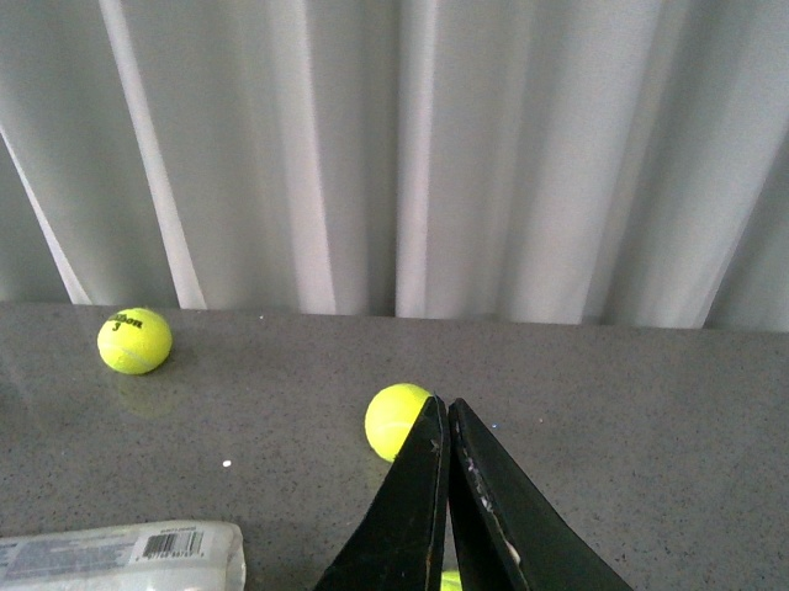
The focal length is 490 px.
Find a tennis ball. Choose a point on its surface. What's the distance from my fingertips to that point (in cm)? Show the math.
Where the fingertips would meet: pixel (433, 411), depth ≈ 10.0 cm
Tennis ball: pixel (136, 337), depth ≈ 49.5 cm
Forward = object depth - fingertip depth = 49.5 - 10.0 = 39.5 cm
Right of the fingertips ≈ -27.0 cm
Down from the fingertips ≈ 1.4 cm
Total distance = sqrt(forward^2 + right^2 + down^2) = sqrt(39.5^2 + (-27.0)^2 + 1.4^2) = 47.9 cm
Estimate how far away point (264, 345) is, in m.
0.582
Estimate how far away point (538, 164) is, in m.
0.533
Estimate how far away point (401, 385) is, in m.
0.427
